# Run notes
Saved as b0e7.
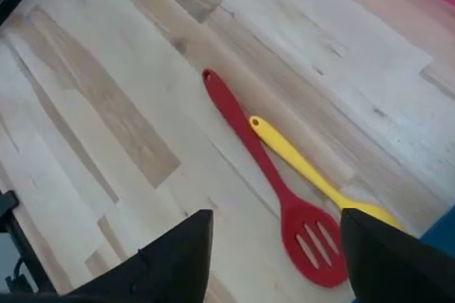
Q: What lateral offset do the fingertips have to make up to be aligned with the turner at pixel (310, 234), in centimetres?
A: 5.5cm right
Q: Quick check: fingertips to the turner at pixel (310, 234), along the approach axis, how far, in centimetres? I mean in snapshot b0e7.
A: 21.6cm
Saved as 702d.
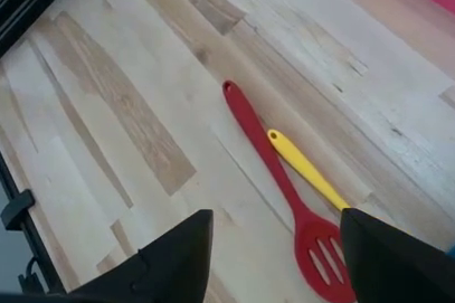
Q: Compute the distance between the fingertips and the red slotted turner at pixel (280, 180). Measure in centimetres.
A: 27.2cm
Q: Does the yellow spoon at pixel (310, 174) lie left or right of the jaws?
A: right
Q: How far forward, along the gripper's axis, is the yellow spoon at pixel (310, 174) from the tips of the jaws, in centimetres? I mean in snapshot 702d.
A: 25.0cm
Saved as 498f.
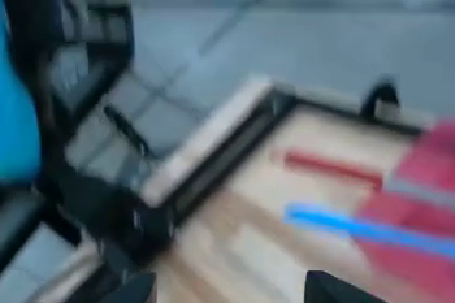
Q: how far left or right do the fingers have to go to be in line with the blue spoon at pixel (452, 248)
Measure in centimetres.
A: 25.2cm right
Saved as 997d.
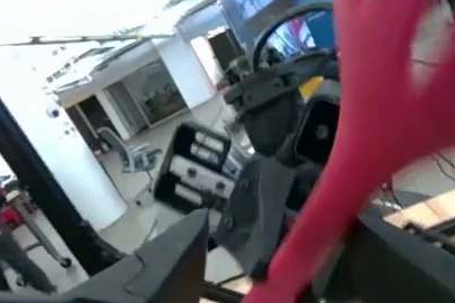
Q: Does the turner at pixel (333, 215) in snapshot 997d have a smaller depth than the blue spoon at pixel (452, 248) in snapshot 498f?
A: yes
